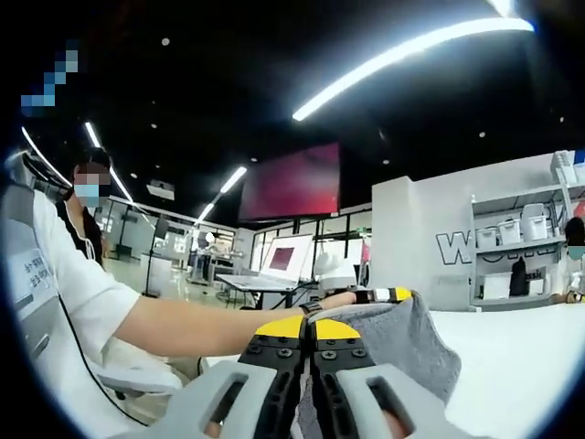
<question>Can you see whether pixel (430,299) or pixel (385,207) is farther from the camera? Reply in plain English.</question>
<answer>Pixel (385,207) lies farther out.</answer>
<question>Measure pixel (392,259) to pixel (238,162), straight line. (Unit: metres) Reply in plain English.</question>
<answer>My estimate is 3.17 m.</answer>
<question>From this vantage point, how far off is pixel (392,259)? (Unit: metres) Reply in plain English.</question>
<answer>The depth is 2.67 m.</answer>
